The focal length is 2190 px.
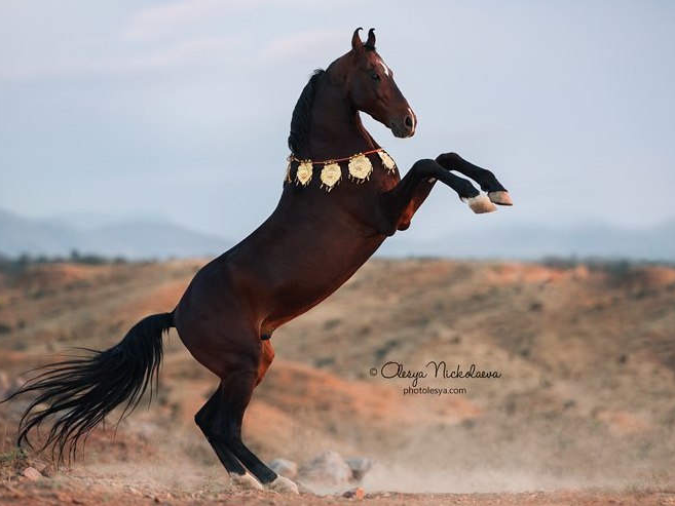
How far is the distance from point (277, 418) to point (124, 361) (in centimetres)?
1747

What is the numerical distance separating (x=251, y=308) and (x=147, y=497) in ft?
8.46

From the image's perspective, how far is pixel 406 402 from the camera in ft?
129

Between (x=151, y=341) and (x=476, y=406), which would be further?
(x=476, y=406)

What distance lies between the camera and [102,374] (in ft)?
57.0

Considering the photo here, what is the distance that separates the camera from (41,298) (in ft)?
223

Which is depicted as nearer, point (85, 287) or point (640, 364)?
point (640, 364)

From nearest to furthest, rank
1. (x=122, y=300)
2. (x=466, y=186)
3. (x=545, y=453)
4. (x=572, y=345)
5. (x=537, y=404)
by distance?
(x=466, y=186)
(x=545, y=453)
(x=537, y=404)
(x=572, y=345)
(x=122, y=300)

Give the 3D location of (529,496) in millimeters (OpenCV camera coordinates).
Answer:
(1585, 2009, 18103)

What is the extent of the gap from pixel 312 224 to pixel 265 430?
1717 centimetres

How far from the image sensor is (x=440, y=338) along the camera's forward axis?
47544mm

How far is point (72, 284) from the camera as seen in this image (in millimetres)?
70455

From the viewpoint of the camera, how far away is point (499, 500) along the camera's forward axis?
55.2 ft

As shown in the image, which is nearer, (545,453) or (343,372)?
(545,453)

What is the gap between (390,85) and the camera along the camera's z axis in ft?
53.0

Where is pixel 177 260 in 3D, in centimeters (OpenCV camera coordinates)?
(-552, 25, 7553)

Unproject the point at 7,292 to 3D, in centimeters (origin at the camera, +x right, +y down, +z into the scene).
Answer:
(-1105, 131, 7344)

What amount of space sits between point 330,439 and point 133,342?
17096mm

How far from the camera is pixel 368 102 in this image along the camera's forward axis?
53.1 feet

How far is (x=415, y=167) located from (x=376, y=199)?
618 mm

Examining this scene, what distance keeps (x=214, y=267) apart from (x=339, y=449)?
1718 cm

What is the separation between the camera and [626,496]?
17.7m

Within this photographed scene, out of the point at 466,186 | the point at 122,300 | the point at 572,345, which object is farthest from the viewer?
the point at 122,300
